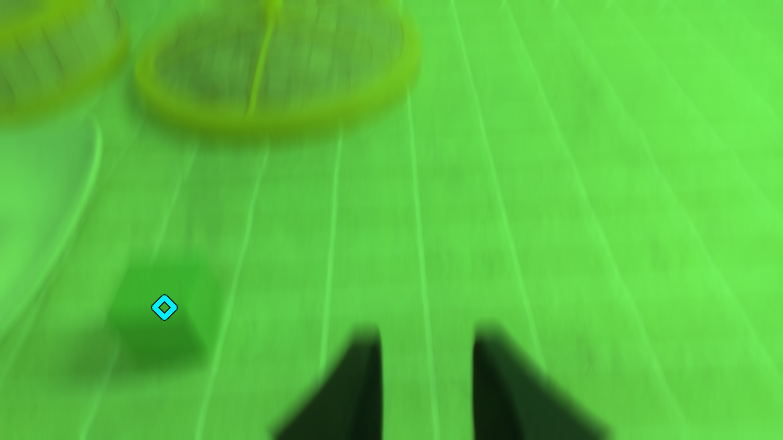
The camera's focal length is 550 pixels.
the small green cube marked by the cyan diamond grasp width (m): 0.052
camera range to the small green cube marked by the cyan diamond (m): 0.229
